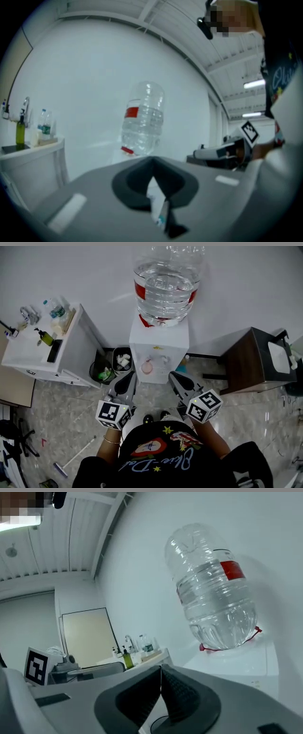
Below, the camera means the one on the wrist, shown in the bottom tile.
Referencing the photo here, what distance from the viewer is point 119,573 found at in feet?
4.511

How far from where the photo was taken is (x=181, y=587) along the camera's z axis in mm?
326

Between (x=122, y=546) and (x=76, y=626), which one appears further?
(x=76, y=626)

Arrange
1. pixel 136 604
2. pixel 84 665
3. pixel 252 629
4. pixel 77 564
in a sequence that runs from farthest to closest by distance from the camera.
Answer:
pixel 77 564
pixel 84 665
pixel 136 604
pixel 252 629

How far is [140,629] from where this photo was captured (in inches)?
44.82

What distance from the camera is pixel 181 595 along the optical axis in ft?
1.106

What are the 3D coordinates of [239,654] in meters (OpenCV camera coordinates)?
(0.258, 0.124, 0.230)

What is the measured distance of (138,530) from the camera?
36.52 inches

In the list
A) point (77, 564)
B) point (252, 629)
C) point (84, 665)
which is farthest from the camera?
point (77, 564)

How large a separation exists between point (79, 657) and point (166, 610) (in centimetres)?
170.2

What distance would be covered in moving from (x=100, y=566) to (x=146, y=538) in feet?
5.625

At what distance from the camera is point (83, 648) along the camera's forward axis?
159.9 centimetres

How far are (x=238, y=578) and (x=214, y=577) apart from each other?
0.069 metres

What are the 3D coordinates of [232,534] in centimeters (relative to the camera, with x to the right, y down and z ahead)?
(39.2, -39.3, 34.6)

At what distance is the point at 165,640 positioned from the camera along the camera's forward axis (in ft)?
2.825

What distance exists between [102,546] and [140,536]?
3.582ft

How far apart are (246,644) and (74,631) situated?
2.210 m

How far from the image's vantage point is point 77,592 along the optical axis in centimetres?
202.8

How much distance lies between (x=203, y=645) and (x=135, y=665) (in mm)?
579

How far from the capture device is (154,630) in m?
0.949

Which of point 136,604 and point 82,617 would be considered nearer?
point 136,604

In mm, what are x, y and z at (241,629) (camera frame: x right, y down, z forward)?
(242, 44, 218)
